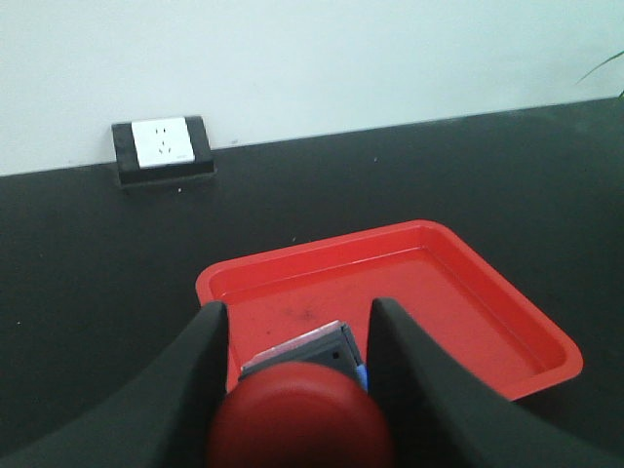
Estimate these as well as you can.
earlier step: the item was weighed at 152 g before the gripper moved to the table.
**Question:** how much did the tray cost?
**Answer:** can't tell from the photo

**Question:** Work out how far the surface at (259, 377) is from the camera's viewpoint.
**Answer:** 92 millimetres

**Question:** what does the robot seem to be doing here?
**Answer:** moving something at the tray

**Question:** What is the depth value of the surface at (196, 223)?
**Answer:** 680 millimetres

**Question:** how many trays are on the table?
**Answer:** there's one tray.

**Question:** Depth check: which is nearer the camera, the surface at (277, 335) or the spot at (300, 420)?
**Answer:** The spot at (300, 420)

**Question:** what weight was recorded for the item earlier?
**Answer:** it was recorded at 152 g.

